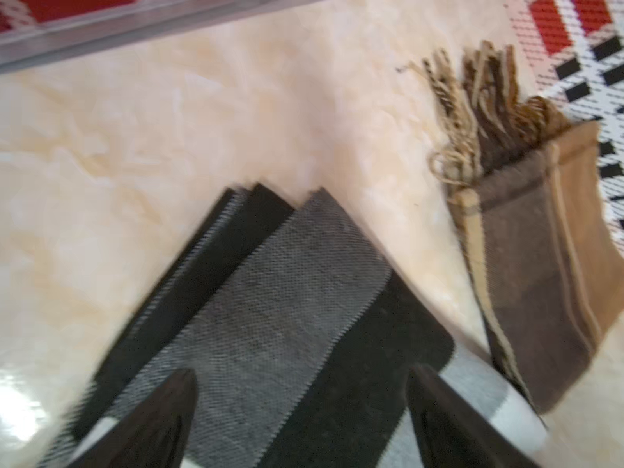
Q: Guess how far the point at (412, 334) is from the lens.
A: The point at (412, 334) sits about 197 millimetres away.
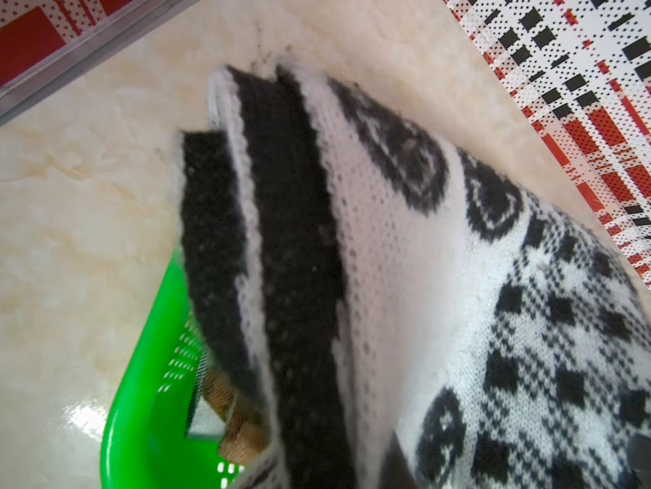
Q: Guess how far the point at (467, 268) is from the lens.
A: The point at (467, 268) sits about 124 millimetres away.
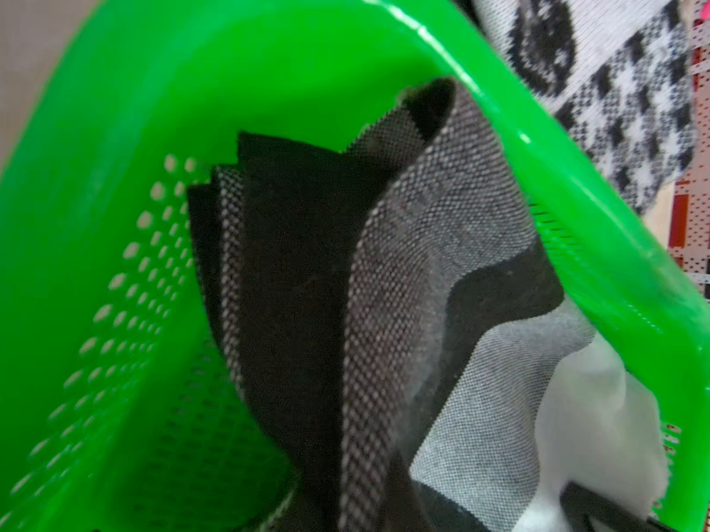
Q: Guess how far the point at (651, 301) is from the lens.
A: The point at (651, 301) sits about 191 millimetres away.
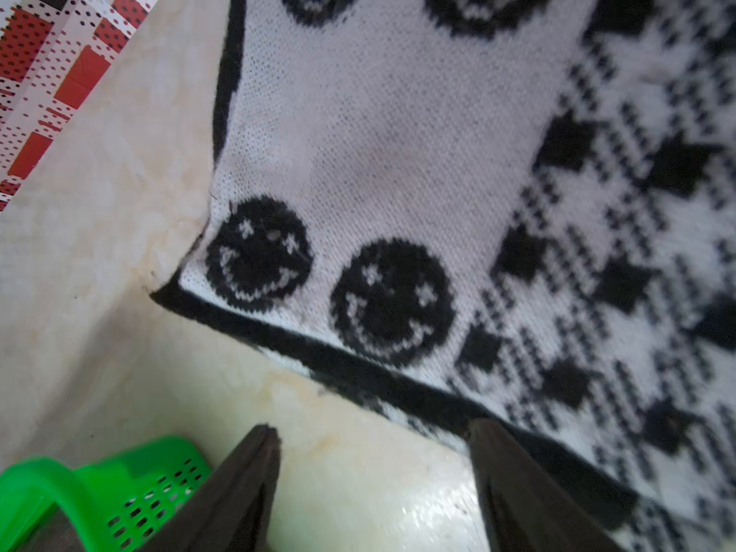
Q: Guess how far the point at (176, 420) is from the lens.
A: The point at (176, 420) sits about 285 millimetres away.
